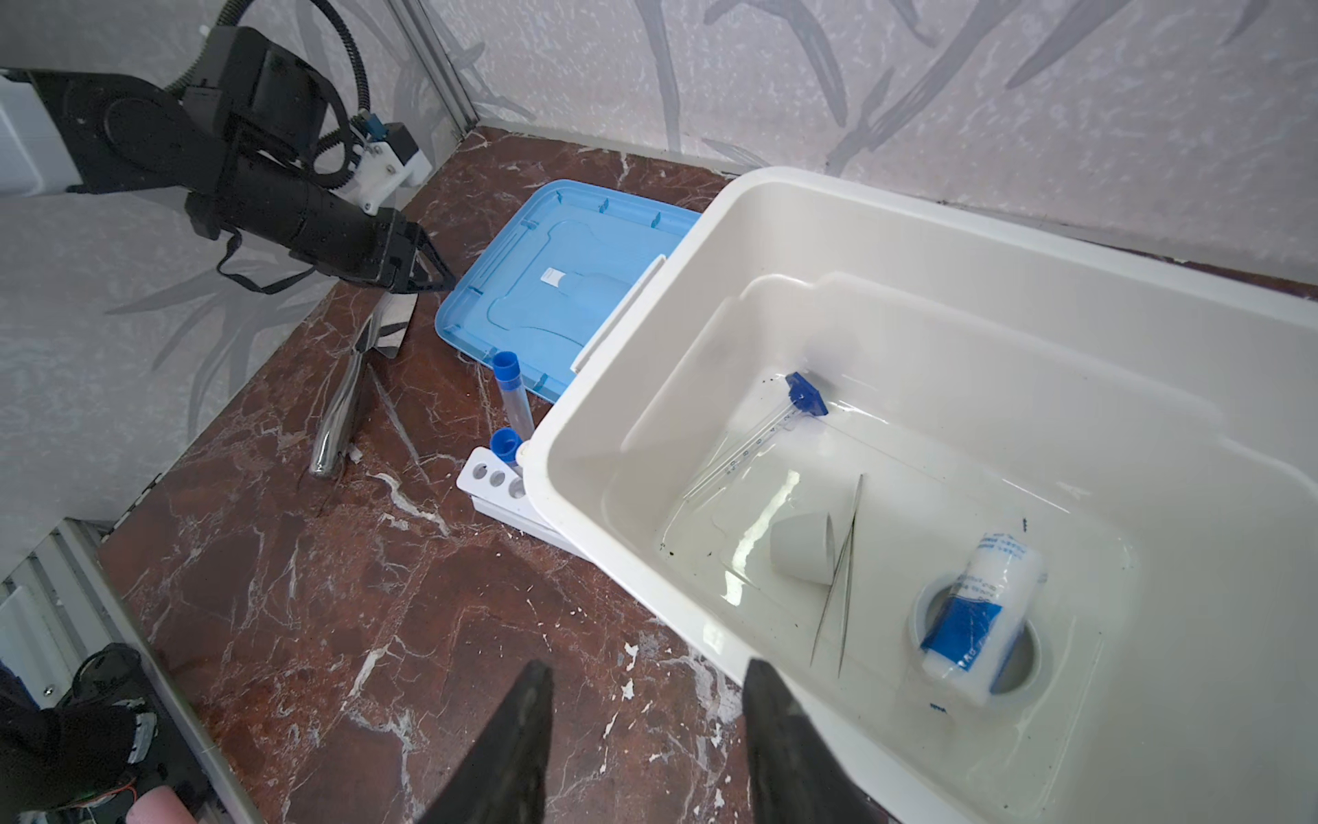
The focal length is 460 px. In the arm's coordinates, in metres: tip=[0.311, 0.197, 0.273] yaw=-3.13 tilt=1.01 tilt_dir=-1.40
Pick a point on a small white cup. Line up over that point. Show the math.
Small white cup: pixel (803, 551)
Where the gripper would land: (733, 695)
Offset right in the image ≈ 0.057 m
Offset up in the image ≈ 0.078 m
Image right, in the arm's axes = (cos(yaw), sin(yaw)) = (cos(-3.13), sin(-3.13)) = (-1.000, -0.012)
Image up, in the arm's axes = (-sin(yaw), cos(yaw)) = (0.012, -1.000)
Move = offset right × image right + offset up × image up = 0.057 × (-1.000, -0.012) + 0.078 × (0.012, -1.000) = (-0.056, -0.079) m
Goal = tip + move = (0.311, 0.197) + (-0.056, -0.079) = (0.255, 0.118) m
Distance to move = √((-0.056)² + (-0.079)²) = 0.097 m
Lined up to begin with (within 0.02 m)? 0.097 ≥ 0.02, so no
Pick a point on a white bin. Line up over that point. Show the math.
White bin: pixel (1073, 393)
Where the gripper would land: (733, 695)
Offset right in the image ≈ 0.207 m
Offset up in the image ≈ 0.134 m
Image right, in the arm's axes = (cos(yaw), sin(yaw)) = (cos(-3.13), sin(-3.13)) = (-1.000, -0.012)
Image up, in the arm's axes = (-sin(yaw), cos(yaw)) = (0.012, -1.000)
Move = offset right × image right + offset up × image up = 0.207 × (-1.000, -0.012) + 0.134 × (0.012, -1.000) = (-0.205, -0.136) m
Goal = tip + move = (0.311, 0.197) + (-0.205, -0.136) = (0.106, 0.061) m
Distance to move = √((-0.205)² + (-0.136)²) = 0.246 m
Lined up to begin with (within 0.02 m)? 0.246 ≥ 0.02, so no
